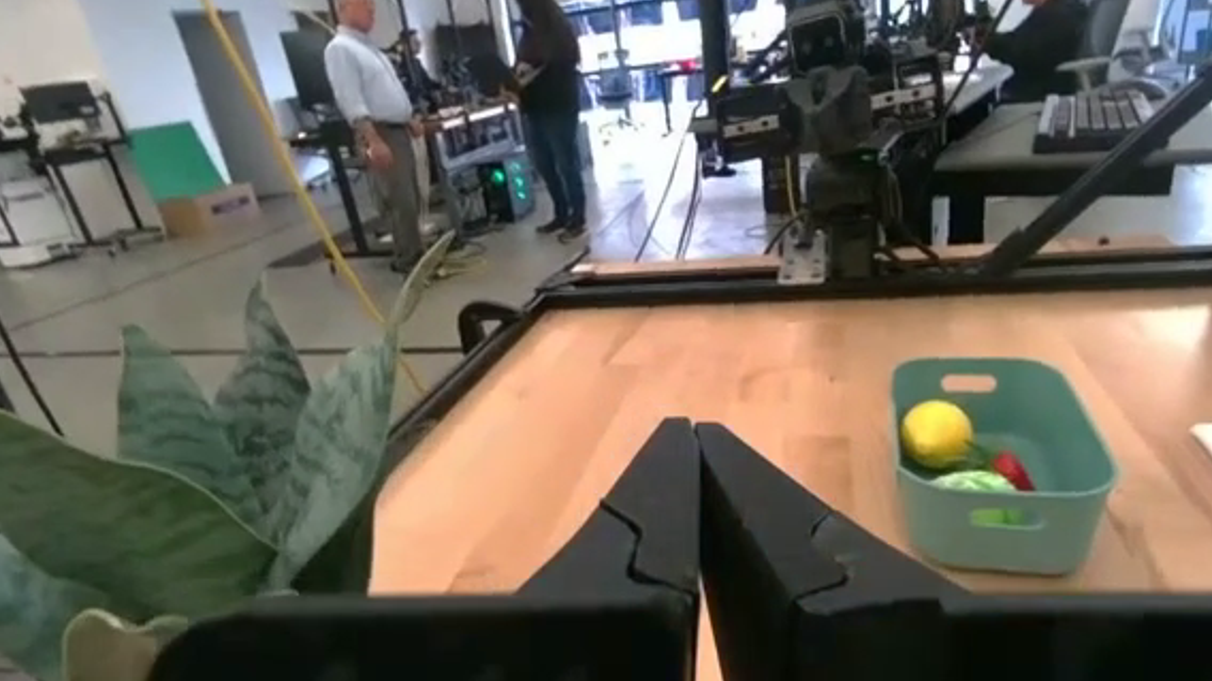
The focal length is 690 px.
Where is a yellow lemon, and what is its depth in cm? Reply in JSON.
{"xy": [937, 425], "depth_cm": 43.3}
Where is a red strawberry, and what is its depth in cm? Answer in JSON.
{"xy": [1008, 468], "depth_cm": 40.2}
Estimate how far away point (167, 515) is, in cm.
17.4
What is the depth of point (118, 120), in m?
5.014
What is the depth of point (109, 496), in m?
0.166
